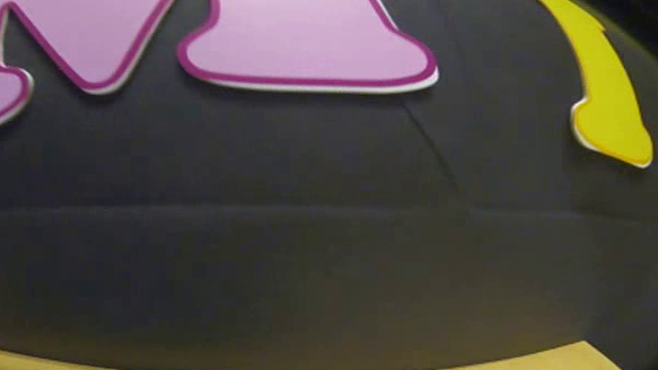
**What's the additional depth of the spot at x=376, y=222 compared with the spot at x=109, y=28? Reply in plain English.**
That's about 92 millimetres.

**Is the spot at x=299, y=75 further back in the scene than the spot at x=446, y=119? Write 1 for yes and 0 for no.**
0

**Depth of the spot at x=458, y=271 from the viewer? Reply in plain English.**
About 277 millimetres from the camera.

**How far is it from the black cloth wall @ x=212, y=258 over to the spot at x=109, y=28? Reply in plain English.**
Roughly 200 millimetres in a straight line.

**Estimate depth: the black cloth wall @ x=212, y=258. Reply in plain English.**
It's roughly 223 millimetres from the lens.

